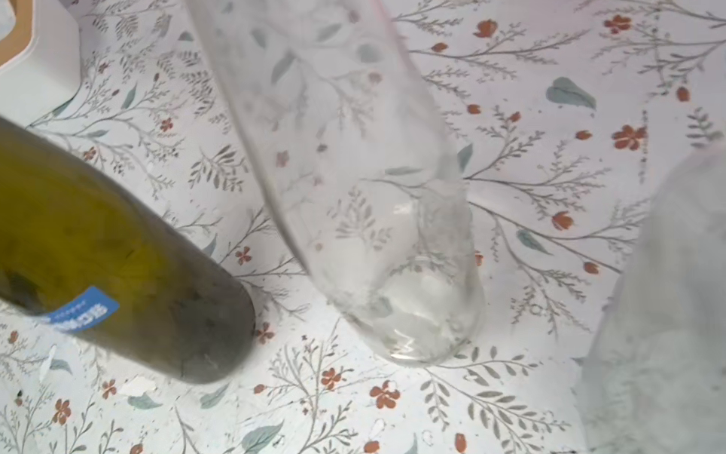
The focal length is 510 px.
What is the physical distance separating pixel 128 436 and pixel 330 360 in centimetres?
16.0

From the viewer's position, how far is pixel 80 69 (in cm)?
54.4

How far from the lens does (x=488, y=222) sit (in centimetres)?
33.6

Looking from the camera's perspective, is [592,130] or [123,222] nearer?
[123,222]

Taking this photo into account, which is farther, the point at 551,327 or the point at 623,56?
the point at 623,56

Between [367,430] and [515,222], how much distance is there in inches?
5.84

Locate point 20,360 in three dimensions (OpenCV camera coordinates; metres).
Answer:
(-0.296, 0.107, 0.387)

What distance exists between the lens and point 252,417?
0.314 m

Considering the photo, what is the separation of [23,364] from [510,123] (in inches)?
16.56

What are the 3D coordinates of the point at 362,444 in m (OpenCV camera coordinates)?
(-0.001, 0.120, 0.290)

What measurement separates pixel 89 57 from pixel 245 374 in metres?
0.415

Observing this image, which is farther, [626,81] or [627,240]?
[626,81]

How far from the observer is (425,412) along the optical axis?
291 millimetres

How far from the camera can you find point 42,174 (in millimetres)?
182

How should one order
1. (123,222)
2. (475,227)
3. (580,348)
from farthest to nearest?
(475,227) → (580,348) → (123,222)

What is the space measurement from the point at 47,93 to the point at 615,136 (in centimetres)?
51.9

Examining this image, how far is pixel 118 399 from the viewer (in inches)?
13.62

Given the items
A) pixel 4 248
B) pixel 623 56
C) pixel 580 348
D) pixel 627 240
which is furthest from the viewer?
pixel 623 56

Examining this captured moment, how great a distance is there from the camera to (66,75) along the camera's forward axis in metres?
0.511

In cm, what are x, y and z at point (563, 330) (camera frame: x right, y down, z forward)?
(10.7, 5.5, 29.5)

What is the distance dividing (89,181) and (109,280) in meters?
0.040

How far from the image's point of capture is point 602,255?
30.9 cm

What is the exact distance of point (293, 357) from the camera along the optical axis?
1.072ft
